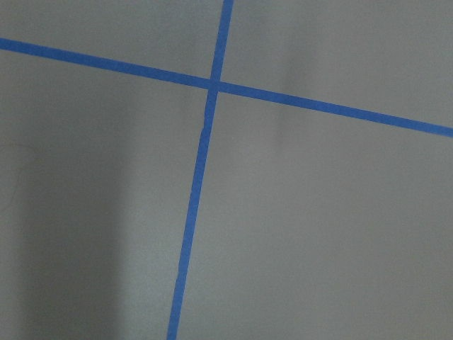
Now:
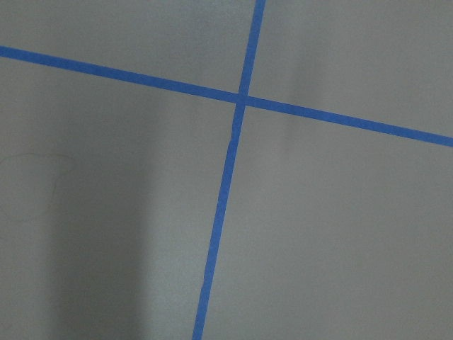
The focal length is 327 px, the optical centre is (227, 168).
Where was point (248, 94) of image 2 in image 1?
[221, 80]
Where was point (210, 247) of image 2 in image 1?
[184, 238]
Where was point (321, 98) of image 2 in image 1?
[295, 83]
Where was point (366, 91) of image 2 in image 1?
[340, 76]
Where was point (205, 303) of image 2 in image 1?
[180, 295]
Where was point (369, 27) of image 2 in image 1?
[343, 10]
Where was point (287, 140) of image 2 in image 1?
[261, 127]
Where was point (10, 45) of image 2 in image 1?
out of view
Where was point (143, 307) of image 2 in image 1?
[115, 302]
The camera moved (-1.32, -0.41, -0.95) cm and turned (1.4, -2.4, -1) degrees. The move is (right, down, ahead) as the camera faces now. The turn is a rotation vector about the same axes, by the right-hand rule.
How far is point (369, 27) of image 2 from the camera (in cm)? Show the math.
Same point in image 1: (343, 10)
Lens distortion: small
Corrected for the turn = (343, 10) rotated by (-1.4, 2.4, 1) degrees = (360, 19)
Shift in x = 360 - 369 = -9 px, too small to triangulate
Depth by eye ≈ 34.5 cm
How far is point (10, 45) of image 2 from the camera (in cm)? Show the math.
Same point in image 1: out of view, so can't triangulate
Depth by eye ≈ 31.2 cm
